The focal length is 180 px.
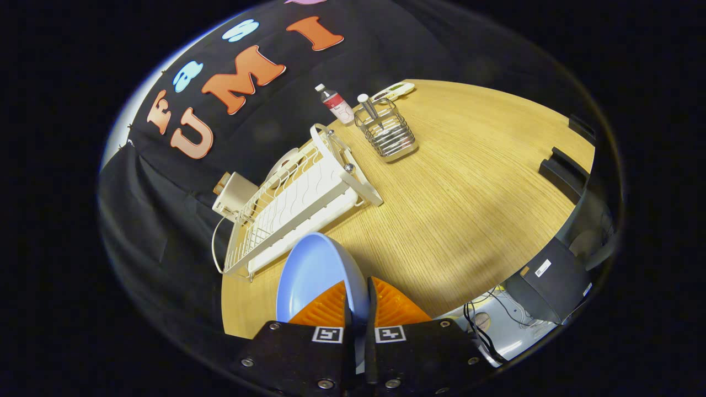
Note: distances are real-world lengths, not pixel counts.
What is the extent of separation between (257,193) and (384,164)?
34.7 cm

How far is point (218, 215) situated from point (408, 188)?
3.489 ft

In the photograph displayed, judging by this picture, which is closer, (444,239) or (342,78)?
(444,239)

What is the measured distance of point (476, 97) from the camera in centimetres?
25.7

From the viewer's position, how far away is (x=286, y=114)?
0.65 m

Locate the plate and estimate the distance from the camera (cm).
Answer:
(317, 272), 21.0 cm

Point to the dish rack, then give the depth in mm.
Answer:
(293, 204), 428 mm

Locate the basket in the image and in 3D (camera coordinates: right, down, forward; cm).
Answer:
[389, 135], at (4.8, -12.4, 25.3)

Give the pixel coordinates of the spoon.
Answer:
(370,109)

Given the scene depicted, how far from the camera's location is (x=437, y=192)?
20.9 centimetres

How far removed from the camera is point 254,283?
1.137 feet

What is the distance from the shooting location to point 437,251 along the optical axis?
168mm

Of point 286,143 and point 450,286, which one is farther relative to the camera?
point 286,143

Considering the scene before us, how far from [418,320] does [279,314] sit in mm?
213

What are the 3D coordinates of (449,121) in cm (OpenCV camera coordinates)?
(17.0, -18.1, 26.8)

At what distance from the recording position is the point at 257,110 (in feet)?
1.93

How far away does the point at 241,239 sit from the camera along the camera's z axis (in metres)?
0.57

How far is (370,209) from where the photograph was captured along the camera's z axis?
0.26 metres

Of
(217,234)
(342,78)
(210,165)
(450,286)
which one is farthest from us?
(217,234)

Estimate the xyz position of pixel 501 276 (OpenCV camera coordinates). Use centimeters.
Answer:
(12.8, 7.2, 11.0)

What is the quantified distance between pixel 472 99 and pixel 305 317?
0.47 metres
